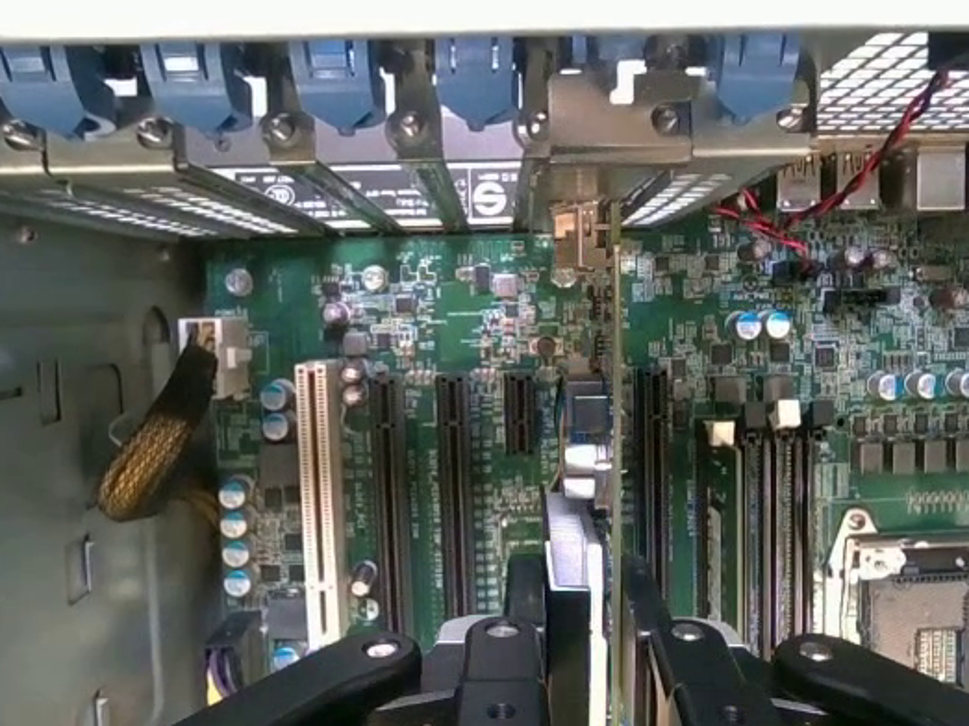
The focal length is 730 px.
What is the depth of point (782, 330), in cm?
22.1
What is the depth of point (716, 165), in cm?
12.4
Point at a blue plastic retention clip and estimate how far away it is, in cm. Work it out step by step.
Pixel: (330, 80)
Edge pixels: (298, 92), (372, 80)
Apparent size = sqrt((372 - 298)^2 + (92 - 80)^2) = 75 px
Actual size: about 1.1 cm
Depth = focal length * actual size / apparent size = 730 * 1.1 / 75 = 10.7 cm
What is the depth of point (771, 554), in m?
0.23
